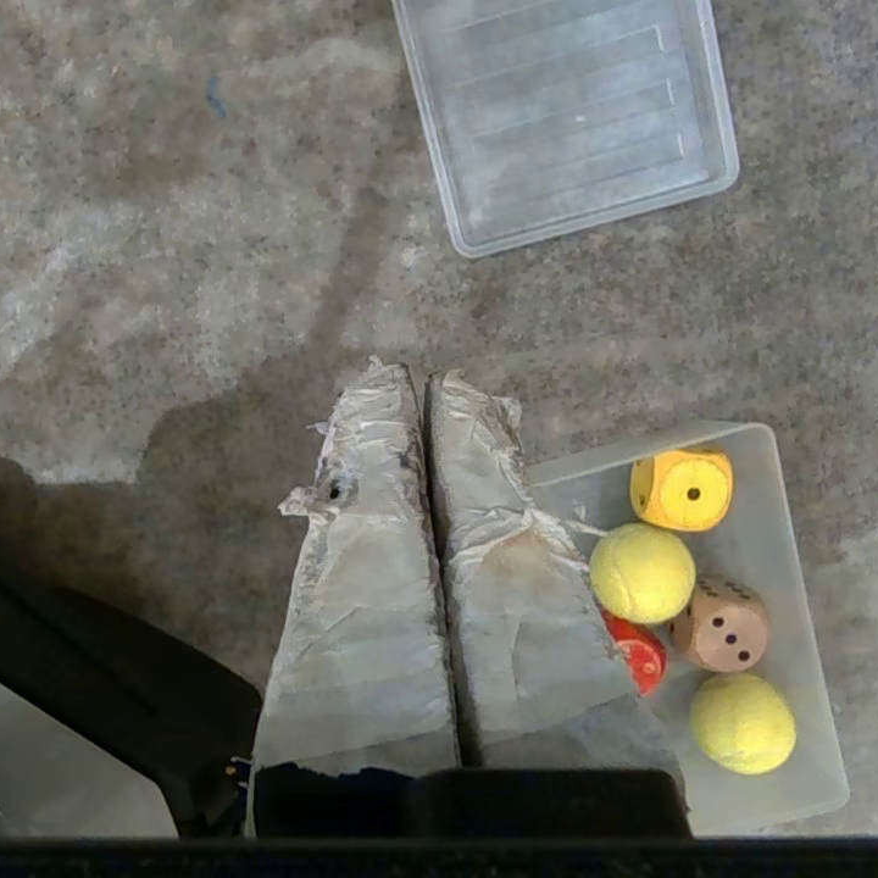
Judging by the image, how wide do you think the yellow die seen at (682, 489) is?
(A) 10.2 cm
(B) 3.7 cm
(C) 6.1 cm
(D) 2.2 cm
(C)
